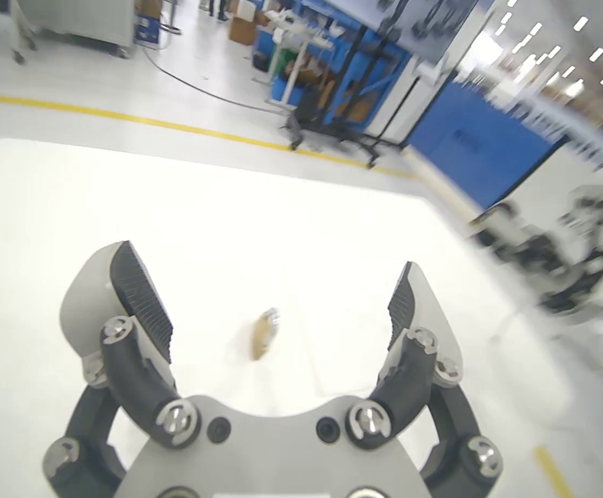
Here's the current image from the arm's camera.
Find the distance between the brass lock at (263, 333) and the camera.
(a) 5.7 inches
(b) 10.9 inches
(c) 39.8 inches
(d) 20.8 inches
b

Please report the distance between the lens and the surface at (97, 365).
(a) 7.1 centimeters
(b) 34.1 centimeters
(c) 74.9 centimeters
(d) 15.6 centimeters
a

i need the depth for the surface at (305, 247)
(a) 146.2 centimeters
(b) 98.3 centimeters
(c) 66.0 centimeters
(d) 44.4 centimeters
d

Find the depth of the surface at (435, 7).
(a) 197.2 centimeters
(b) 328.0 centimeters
a

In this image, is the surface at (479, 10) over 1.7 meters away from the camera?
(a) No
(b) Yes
b

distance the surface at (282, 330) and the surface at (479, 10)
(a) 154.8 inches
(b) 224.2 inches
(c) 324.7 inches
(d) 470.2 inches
a

